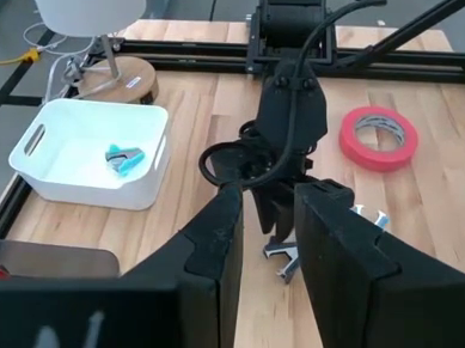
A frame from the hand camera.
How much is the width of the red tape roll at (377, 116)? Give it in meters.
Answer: 0.114 m
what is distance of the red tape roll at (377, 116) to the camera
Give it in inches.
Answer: Approximately 25.2 in.
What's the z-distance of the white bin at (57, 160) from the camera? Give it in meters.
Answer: The camera is 0.596 m from the white bin at (57, 160).
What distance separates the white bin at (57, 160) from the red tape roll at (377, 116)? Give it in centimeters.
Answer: I get 51.6 cm.
